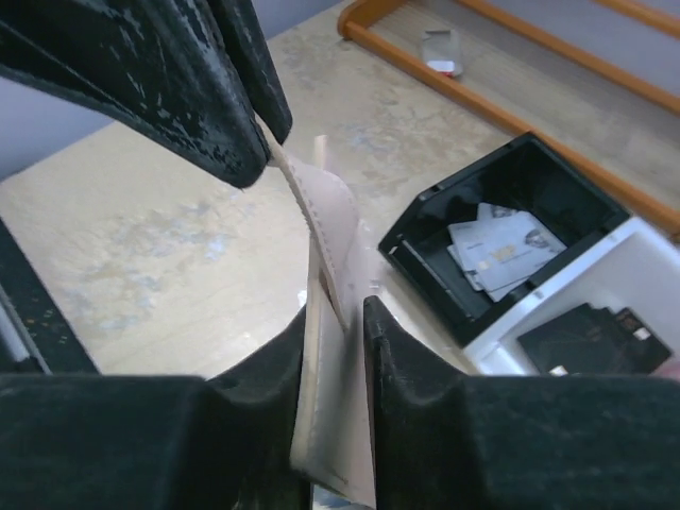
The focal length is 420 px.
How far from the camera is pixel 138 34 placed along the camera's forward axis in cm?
6.2

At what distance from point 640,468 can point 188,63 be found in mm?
73

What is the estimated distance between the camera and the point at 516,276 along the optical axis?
1.309 ft

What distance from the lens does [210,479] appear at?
1.55 inches

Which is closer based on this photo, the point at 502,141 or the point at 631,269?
the point at 631,269

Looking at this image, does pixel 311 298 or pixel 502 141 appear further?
pixel 502 141

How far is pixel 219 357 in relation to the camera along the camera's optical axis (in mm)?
371

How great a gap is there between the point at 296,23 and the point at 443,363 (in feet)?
2.121

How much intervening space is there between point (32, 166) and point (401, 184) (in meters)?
0.424

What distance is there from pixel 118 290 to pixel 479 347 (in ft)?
1.106

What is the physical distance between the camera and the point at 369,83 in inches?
21.29

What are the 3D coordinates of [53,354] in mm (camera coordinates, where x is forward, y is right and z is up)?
(372, -265, -85)

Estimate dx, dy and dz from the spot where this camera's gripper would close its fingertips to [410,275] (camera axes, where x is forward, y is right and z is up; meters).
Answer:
(0.226, 0.058, 0.002)

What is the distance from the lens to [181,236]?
0.430 meters

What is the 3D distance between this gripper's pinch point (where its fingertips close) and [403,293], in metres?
0.258

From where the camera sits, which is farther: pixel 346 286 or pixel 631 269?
pixel 631 269

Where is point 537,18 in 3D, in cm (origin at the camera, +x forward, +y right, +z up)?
(58.7, 27.1, 34.5)

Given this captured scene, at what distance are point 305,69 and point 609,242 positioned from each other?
0.420 metres

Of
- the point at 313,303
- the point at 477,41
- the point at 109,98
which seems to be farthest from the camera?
the point at 477,41

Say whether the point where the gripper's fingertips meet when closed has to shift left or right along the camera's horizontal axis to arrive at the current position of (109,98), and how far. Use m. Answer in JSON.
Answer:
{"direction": "left", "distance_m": 0.042}

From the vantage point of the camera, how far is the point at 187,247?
424 millimetres

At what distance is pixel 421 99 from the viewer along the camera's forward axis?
527 mm

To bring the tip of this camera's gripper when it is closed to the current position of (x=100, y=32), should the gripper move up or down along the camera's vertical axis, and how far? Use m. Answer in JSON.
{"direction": "up", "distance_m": 0.051}

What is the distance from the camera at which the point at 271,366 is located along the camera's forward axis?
0.086 metres

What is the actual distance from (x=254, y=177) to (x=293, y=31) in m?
0.600

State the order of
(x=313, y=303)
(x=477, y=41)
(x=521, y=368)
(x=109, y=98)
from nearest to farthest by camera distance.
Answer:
(x=109, y=98) < (x=313, y=303) < (x=521, y=368) < (x=477, y=41)

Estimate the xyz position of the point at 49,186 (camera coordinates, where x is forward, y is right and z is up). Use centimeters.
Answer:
(46.0, -33.2, 8.3)
